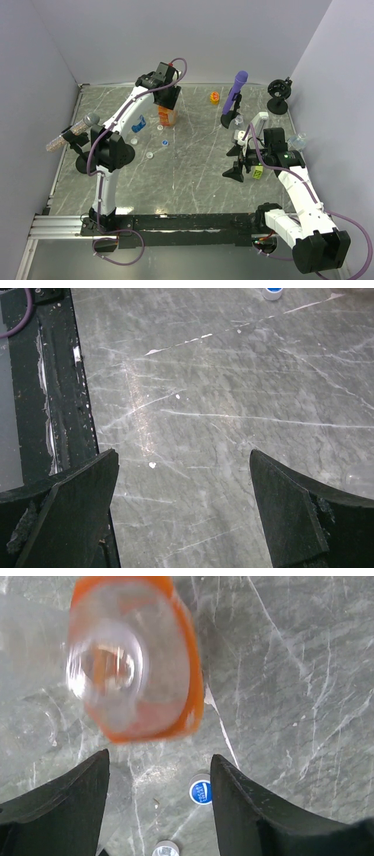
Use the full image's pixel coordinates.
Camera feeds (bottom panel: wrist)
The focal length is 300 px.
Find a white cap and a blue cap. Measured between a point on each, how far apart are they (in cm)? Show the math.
White cap: pixel (165, 853), depth: about 35.1 cm
Blue cap: pixel (199, 791), depth: about 31.2 cm
Difference across the image: about 9.1 cm
Depth difference = 35.1 - 31.2 = 3.9 cm
Total distance = sqrt(difference across the image^2 + depth difference^2) = sqrt(9.1^2 + 3.9^2) = 9.9 cm
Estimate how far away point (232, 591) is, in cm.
27.6
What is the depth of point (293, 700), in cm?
29.5
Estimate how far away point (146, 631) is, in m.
0.146
